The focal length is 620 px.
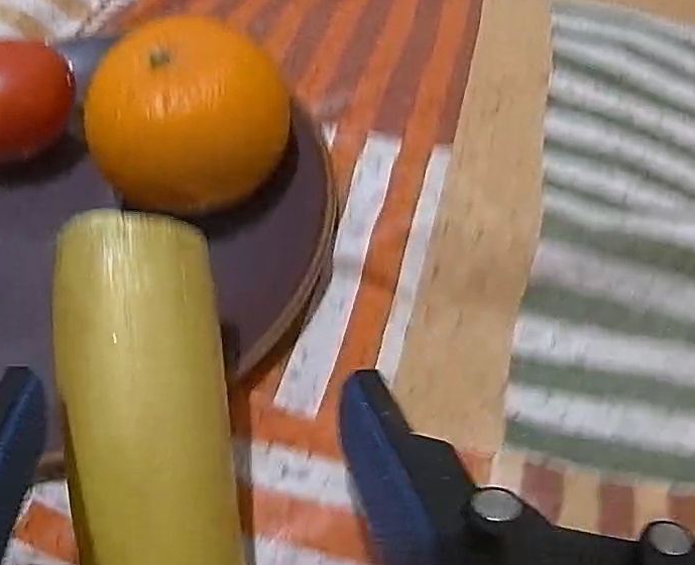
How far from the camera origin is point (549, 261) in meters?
0.189

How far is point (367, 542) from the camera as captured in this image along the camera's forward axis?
144 mm

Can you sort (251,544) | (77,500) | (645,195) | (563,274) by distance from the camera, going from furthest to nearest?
1. (645,195)
2. (563,274)
3. (251,544)
4. (77,500)

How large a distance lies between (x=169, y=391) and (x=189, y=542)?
0.100 feet

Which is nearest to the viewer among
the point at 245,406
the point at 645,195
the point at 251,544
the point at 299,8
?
the point at 251,544

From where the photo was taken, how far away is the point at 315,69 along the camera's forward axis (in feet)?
0.789

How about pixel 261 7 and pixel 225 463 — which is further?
pixel 261 7

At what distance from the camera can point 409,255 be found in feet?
0.627

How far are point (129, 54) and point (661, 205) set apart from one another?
0.191 metres

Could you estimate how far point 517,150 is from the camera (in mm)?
217

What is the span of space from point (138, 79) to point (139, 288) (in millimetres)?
83

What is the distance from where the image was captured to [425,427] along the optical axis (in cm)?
16.5

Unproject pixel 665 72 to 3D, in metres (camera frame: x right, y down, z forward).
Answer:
(0.151, -0.089, 0.249)

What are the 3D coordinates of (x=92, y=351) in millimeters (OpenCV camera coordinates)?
(-49, 14, 114)

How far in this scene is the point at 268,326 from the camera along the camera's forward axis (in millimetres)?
163

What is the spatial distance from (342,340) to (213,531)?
76 mm

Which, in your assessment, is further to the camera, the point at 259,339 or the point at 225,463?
the point at 259,339

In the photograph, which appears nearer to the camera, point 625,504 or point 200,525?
point 200,525

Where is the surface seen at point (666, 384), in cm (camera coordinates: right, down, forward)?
(10.3, 3.3, 17.9)

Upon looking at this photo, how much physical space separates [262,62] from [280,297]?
0.236 feet

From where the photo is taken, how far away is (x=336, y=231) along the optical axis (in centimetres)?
19.5

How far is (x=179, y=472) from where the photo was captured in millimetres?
114

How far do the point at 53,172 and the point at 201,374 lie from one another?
0.423ft
